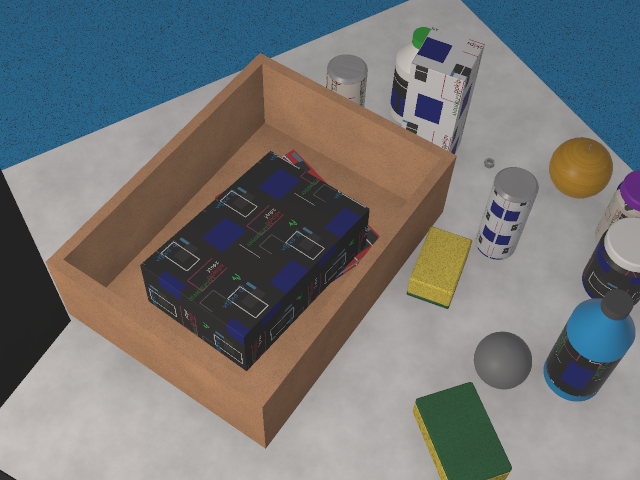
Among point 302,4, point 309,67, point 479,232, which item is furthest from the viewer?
point 302,4

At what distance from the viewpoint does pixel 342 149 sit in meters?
1.168

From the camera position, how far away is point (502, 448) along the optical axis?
3.099 feet

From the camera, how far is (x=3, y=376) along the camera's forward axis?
2.698ft

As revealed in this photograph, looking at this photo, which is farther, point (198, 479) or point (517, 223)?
point (517, 223)

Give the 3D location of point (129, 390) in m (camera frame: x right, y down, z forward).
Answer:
(-0.222, 0.176, 1.008)

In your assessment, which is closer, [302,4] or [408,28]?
[408,28]

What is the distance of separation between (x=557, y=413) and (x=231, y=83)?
573mm

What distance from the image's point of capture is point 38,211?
3.755 feet

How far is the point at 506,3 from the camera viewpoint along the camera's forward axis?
8.915 ft

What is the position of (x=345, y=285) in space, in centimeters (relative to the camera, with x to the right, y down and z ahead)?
(2.8, 5.0, 95.4)

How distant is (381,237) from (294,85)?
264 millimetres

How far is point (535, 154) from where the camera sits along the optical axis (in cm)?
121.8

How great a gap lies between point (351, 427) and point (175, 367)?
8.35 inches

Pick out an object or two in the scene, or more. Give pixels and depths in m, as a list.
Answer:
- box (442, 87): 1.051 m

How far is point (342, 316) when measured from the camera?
97.0 centimetres

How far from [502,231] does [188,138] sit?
404mm

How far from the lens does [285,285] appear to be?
0.961m
